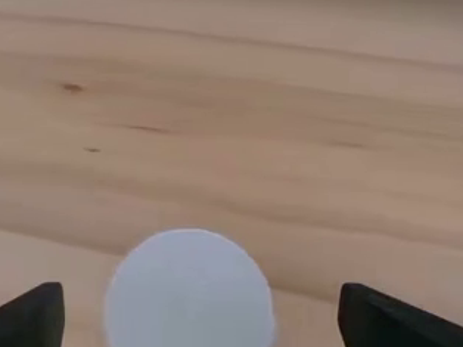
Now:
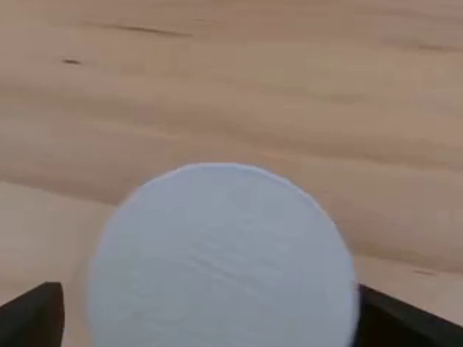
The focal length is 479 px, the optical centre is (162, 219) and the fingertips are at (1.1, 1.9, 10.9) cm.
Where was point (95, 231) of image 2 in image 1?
[107, 275]
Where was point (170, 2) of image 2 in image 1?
[167, 109]
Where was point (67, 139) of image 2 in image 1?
[87, 207]
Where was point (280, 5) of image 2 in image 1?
[249, 114]
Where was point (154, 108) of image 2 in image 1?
[153, 185]
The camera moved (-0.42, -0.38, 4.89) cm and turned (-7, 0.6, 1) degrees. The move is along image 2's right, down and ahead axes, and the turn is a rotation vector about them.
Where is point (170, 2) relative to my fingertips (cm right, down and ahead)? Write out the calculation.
Same point in image 1: (167, 109)
Lens distortion: small
Corrected for the turn = (167, 109) rotated by (7, -0.6, -1) degrees = (160, 45)
Parallax in y = 45 - 2 = 43 px
Pixels from centre = 45 - 219 = -174 px
Depth = (focal length * move down - pixels from centre * move ahead) / parallax = (479 * (-0.38) - (-174) * 4.89) / 43 = (-182.02 - (-850.86)) / 43 = 668.84 / 43 = 15.6 cm
Right of the camera = (x - centre x) * depth / focal length = (170 - 162) * 15.6 / 479 = 0.3 cm
Down from the camera = (y - centre y) * depth / focal length = (2 - 219) * 15.6 / 479 = -7.1 cm
Offset = (right, down, depth) - fingertips = (0.3, -7.1, 15.6) - (1.1, 1.9, 10.9) = (-0.8, -9.0, 4.7) cm
Is that point where the fingertips would close? no
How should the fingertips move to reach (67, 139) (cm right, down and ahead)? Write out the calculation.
Same point in image 1: (87, 207)
Lens distortion: small
Corrected for the turn = (87, 207) rotated by (7, -0.6, -1) degrees = (80, 149)
Parallax in x = 80 - 67 = 13 px
Pixels from centre = 80 - 162 = -82 px
Depth = (focal length * move right - pixels from centre * move ahead) / parallax = (479 * (-0.42) - (-82) * 4.89) / 13 = (-201.18 - (-400.98)) / 13 = 199.8 / 13 = 15.4 cm
Right of the camera = (x - centre x) * depth / focal length = (67 - 162) * 15.4 / 479 = -3.1 cm
Down from the camera = (y - centre y) * depth / focal length = (139 - 219) * 15.4 / 479 = -2.6 cm
Offset = (right, down, depth) - fingertips = (-3.1, -2.6, 15.4) - (1.1, 1.9, 10.9) = (-4.2, -4.5, 4.5) cm
Is that point where the fingertips would close? no
